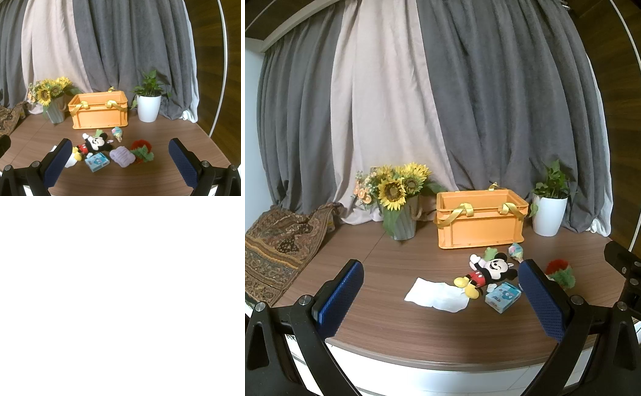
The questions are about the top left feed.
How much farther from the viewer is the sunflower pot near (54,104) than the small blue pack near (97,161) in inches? By about 9.3 inches.
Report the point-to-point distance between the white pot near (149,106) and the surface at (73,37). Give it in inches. I'd say 25.4 inches.
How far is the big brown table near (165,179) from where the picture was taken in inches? The depth is 11.4 inches.
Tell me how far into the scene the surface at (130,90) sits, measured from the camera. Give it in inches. 28.1 inches, roughly.
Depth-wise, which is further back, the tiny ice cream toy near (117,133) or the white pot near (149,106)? The white pot is deeper.
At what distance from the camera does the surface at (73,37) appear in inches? Depth: 26.0 inches.
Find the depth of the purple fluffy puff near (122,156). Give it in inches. It's roughly 13.7 inches from the lens.
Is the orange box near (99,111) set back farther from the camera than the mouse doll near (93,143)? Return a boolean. True
